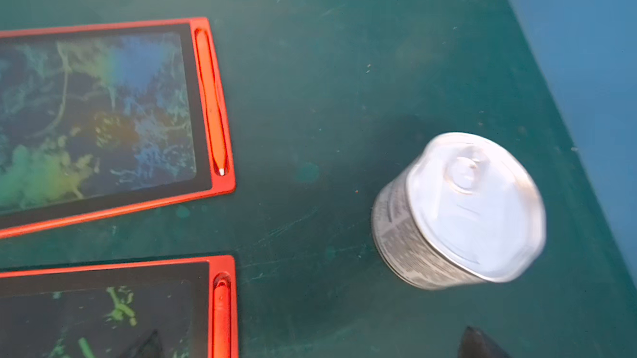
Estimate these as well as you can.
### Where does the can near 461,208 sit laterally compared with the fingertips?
Right by 3.3 in.

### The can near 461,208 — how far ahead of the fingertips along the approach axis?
3.3 in.

